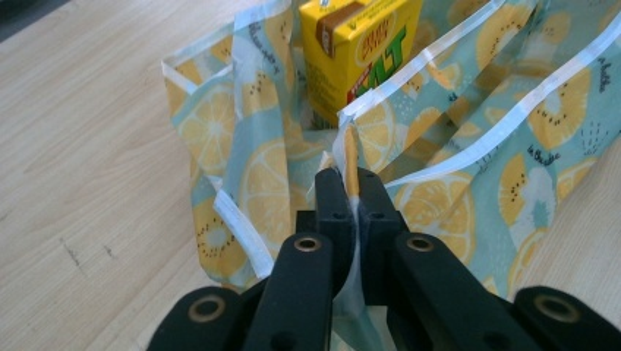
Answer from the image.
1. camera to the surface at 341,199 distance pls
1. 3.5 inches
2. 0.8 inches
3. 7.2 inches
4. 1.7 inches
1
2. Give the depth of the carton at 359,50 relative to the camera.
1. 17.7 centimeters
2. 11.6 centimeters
1
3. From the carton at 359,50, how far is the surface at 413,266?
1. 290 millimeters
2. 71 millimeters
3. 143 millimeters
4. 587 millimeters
3
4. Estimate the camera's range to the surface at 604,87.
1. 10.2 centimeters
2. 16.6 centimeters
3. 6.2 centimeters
2
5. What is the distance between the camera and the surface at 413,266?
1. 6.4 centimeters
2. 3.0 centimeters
1
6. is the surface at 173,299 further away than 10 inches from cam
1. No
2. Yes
1
